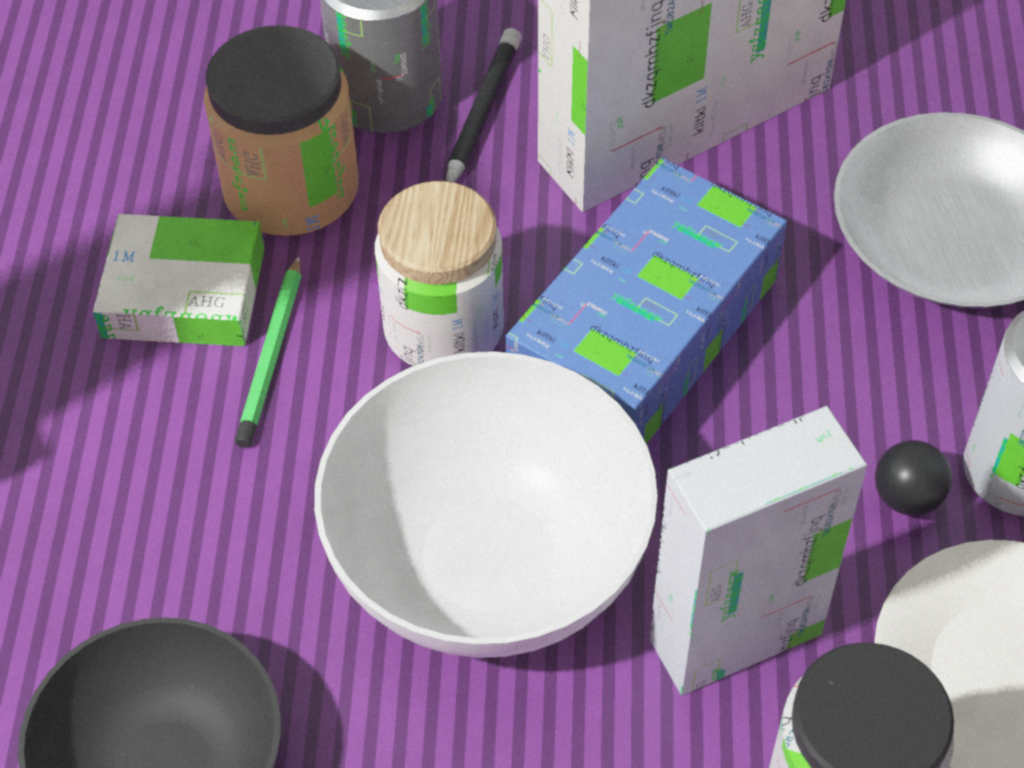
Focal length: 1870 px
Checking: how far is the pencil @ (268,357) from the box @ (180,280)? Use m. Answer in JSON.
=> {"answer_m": 0.073}
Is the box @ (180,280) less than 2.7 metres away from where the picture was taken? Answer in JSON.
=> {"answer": true}
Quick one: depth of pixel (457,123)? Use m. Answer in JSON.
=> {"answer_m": 1.245}
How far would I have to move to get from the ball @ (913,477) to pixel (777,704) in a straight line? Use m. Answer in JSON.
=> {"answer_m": 0.148}
